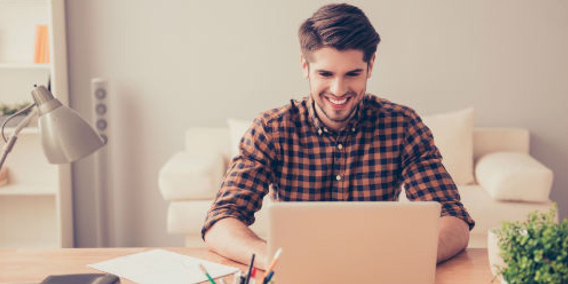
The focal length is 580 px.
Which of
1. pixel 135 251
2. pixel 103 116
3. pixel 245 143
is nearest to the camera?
pixel 135 251

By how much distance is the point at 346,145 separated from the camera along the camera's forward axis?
1658 mm

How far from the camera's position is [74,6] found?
133 inches

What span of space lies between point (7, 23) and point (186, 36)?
100 cm

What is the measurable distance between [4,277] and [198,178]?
1.72m

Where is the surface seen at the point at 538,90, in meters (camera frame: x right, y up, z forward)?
(1.47, 0.30, 3.38)

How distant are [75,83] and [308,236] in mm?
2865

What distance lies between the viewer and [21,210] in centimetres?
344

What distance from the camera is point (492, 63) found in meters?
3.37

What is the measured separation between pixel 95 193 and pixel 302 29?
208 cm

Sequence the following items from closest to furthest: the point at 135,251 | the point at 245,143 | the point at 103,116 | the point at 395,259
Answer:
the point at 395,259 → the point at 135,251 → the point at 245,143 → the point at 103,116

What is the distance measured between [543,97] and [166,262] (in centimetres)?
285

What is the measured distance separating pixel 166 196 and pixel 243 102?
82 centimetres

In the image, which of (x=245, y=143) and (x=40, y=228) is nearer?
(x=245, y=143)

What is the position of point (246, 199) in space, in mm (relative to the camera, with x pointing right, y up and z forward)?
(-98, -148, 1505)

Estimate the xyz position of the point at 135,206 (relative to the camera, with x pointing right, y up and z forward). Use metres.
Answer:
(-0.90, -0.39, 3.52)

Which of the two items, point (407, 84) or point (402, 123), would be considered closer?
point (402, 123)

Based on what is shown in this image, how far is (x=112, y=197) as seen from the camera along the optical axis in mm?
3383

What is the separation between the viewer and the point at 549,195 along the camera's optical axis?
3.43 metres

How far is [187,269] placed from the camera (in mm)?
1143

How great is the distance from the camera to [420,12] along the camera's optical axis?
11.0ft

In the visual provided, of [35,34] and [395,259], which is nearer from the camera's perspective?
[395,259]

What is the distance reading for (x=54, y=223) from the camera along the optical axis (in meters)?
3.46
